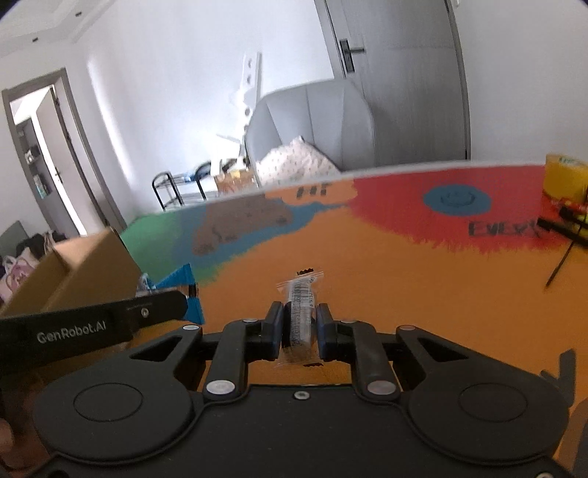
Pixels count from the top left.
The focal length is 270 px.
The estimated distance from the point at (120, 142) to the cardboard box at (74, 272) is 268.3 centimeters.
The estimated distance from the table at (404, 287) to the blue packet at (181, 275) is 17.6 centimeters.
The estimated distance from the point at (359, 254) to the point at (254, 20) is 188.7 centimeters.
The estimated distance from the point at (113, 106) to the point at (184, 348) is 284.2 centimeters.
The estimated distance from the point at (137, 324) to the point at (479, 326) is 21.7 centimeters.
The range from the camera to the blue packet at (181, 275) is 17.7 centimeters.
